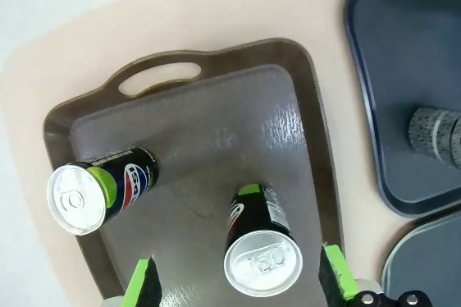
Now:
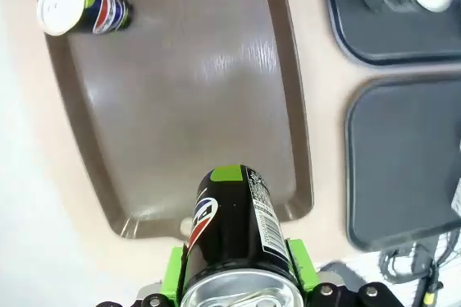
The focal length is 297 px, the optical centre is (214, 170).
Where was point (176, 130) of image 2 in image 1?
[210, 285]
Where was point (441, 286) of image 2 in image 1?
out of view
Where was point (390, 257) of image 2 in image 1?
out of view
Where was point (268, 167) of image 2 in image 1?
out of view
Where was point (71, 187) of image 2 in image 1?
out of view
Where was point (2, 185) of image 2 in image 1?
[24, 304]
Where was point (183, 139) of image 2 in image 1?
[217, 293]
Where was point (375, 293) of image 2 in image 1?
on the gripper
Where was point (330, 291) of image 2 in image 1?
on the gripper
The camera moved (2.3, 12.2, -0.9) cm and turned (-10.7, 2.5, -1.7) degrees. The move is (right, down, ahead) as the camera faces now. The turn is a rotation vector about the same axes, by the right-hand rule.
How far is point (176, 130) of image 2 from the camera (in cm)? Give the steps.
Match in image 1: (210, 285)
Lens distortion: too large to triangulate
Depth by eye: about 36.5 cm
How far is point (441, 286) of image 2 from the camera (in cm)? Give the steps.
Match in image 1: out of view, so can't triangulate
Depth by eye: about 59.6 cm
